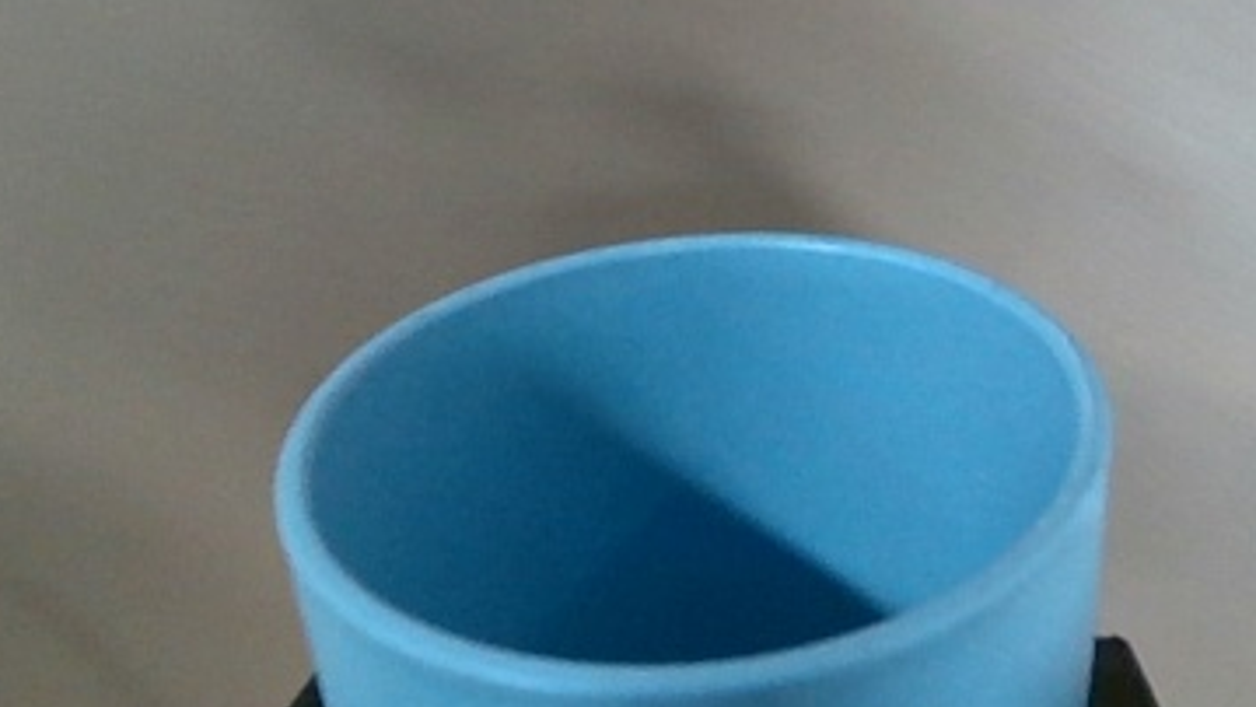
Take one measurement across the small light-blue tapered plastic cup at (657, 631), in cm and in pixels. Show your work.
Real span ~ 6.5 cm
Opposite edges: (309, 631), (1093, 631)
Apparent span = 1093 - 309 = 784 px
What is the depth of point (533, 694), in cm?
9.5
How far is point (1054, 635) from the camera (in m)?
0.111
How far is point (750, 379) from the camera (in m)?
0.158
